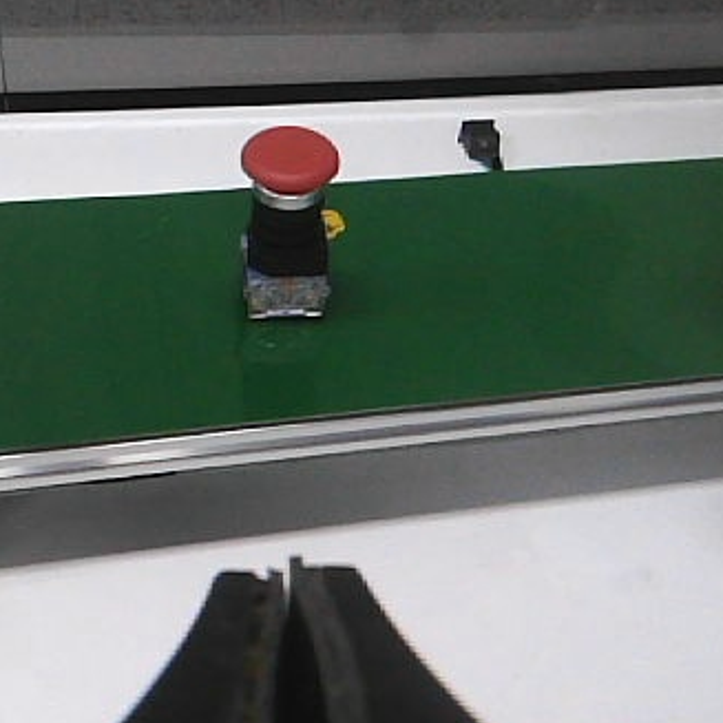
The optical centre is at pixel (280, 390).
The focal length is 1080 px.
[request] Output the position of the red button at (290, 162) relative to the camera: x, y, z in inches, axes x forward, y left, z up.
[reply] 15.9, -0.2, 3.4
